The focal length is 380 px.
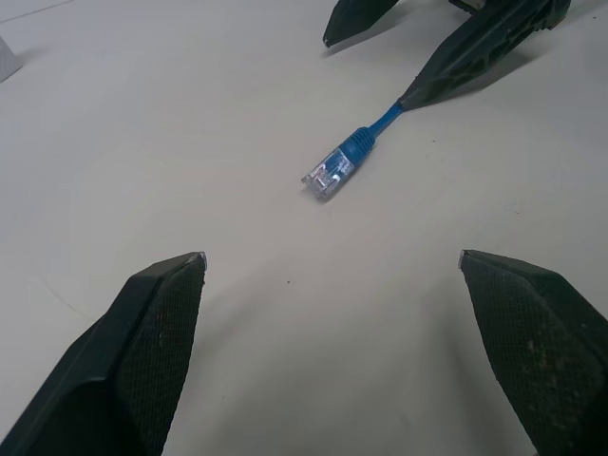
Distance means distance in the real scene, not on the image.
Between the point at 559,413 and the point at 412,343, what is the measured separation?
5.4 cm

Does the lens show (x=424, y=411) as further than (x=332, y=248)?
No

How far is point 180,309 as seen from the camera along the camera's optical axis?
82mm

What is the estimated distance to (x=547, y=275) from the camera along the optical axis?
0.241 feet

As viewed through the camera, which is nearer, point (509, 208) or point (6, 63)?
point (509, 208)

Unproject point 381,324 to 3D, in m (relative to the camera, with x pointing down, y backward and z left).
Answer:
(0.031, -0.122, -0.025)

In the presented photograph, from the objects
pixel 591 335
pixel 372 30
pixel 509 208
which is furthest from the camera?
pixel 372 30

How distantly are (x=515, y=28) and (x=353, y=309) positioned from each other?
0.138 m

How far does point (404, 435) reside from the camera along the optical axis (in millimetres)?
103

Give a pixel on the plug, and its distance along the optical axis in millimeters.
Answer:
(330, 172), 156 millimeters

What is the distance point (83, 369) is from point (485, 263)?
8.5 centimetres

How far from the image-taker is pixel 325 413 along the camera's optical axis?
107 mm

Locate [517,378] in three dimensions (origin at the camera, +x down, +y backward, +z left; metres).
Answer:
(0.030, -0.074, -0.043)

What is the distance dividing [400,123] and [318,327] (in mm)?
106

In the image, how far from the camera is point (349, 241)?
143 mm

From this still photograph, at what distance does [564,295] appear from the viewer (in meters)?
0.068

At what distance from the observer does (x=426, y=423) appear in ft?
0.338

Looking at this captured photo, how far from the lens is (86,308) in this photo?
13.7 cm
